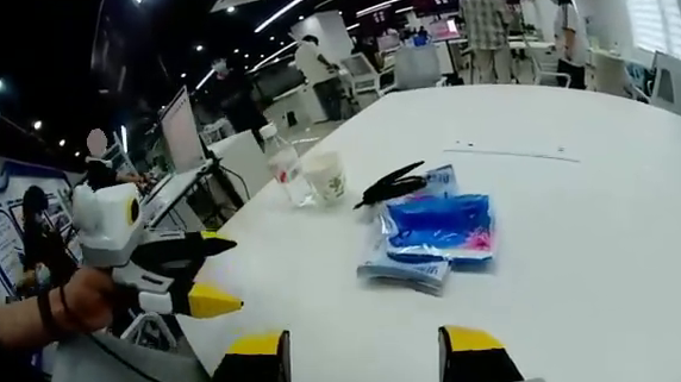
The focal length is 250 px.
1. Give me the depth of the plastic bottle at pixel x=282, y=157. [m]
roughly 0.440 meters
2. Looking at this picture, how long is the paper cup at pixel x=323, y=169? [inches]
roughly 3.6 inches
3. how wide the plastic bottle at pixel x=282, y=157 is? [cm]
roughly 5.7 centimeters
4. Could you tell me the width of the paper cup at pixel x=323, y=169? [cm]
roughly 6.1 centimeters
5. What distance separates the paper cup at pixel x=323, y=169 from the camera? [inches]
roughly 16.4 inches
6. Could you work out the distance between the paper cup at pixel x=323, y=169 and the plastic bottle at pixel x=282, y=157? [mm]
roughly 90 millimeters
